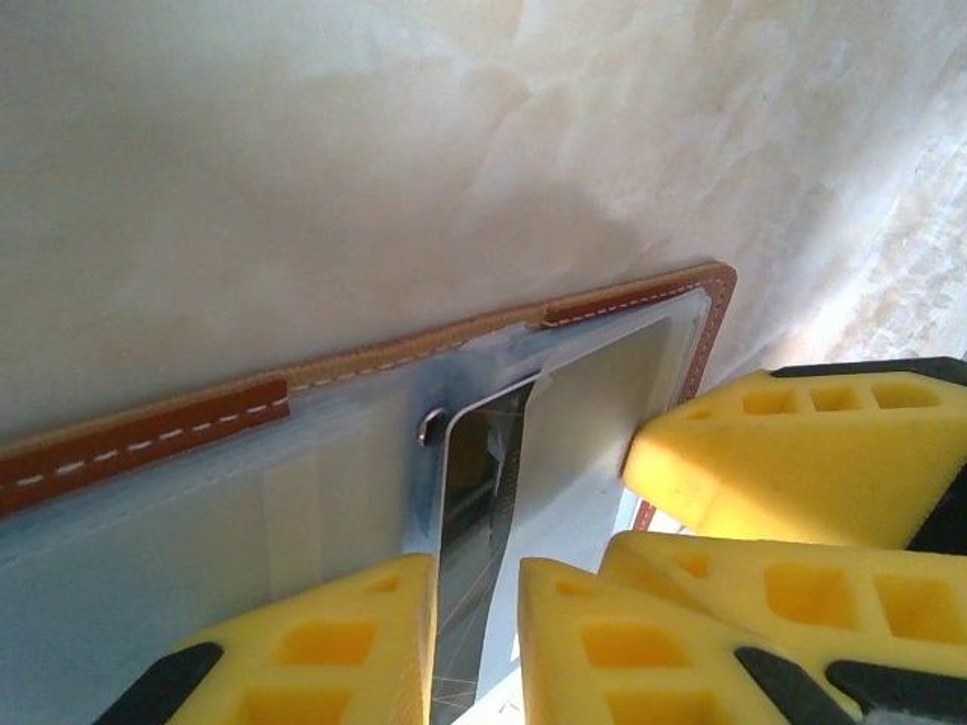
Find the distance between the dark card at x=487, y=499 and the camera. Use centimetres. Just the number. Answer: 10.1
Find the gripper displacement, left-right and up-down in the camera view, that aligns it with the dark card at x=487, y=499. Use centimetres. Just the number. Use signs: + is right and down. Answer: (+0.1, -0.8)
